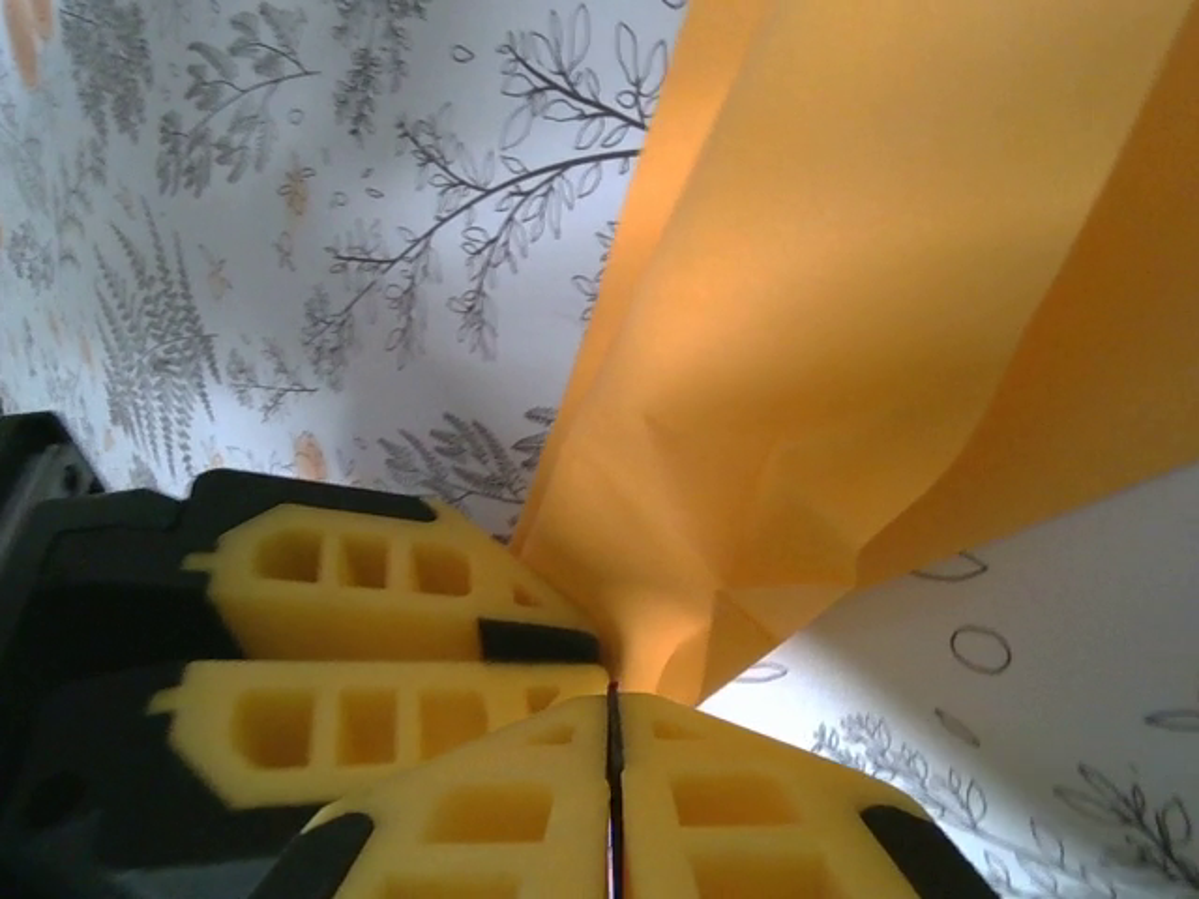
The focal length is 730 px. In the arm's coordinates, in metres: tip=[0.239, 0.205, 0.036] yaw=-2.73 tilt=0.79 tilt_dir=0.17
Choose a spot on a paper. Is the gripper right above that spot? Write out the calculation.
Paper: at (881, 300)
Where the gripper would land: (709, 664)
Error right in the image ~ 0.024 m
Error up in the image ~ 0.053 m
Image right, in the arm's axes = (cos(yaw), sin(yaw)) = (cos(-2.73), sin(-2.73)) = (-0.916, -0.400)
Image up, in the arm's axes = (-sin(yaw), cos(yaw)) = (0.400, -0.916)
Move = error right * image right + error up * image up = 0.024 * (-0.916, -0.400) + 0.053 * (0.400, -0.916) = (-0.001, -0.058) m
New position = tip + move = (0.239, 0.205) + (-0.001, -0.058) = (0.238, 0.147) m
Distance to move = sqrt((-0.001)**2 + (-0.058)**2) = 0.058 m
Lined up (within 0.02 m)? 0.058 >= 0.02, so no
